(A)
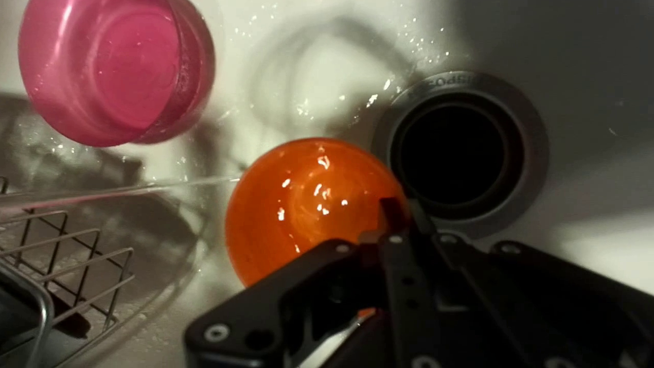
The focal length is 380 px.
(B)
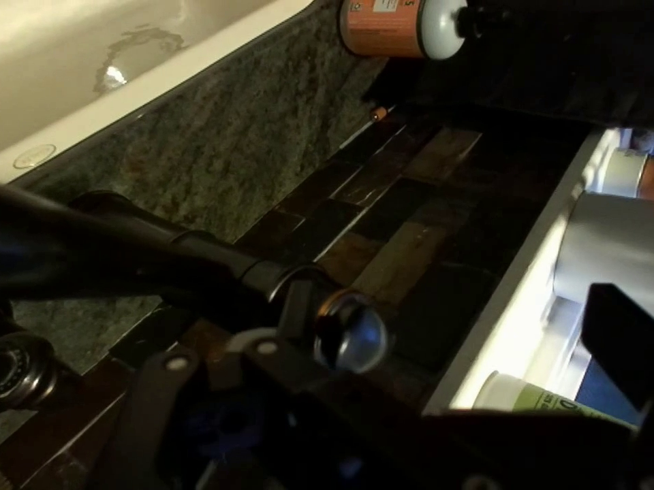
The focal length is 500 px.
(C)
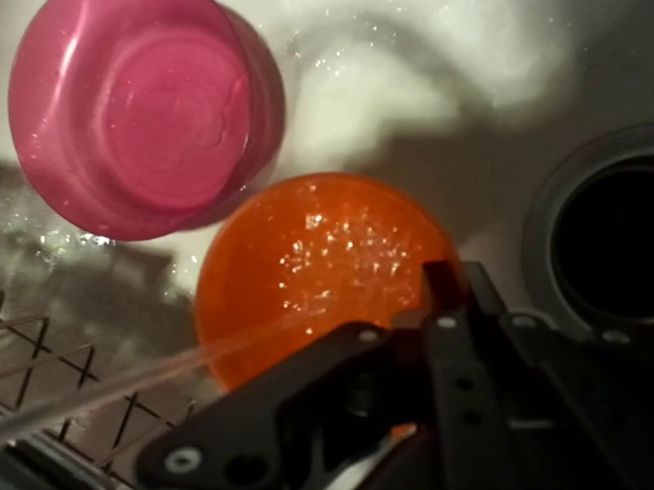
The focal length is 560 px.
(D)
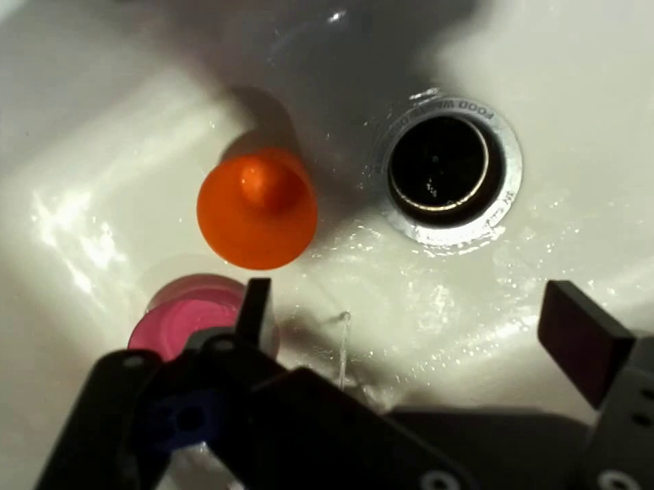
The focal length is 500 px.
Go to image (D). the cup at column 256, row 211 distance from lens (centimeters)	32
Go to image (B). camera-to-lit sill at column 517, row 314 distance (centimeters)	34
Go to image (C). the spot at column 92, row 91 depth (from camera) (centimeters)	30
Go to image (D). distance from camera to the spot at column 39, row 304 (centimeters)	41
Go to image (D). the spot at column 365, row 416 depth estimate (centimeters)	9
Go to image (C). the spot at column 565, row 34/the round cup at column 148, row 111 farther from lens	round cup at column 148, row 111
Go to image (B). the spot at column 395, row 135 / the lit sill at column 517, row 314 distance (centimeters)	29
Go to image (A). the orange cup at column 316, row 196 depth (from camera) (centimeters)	21
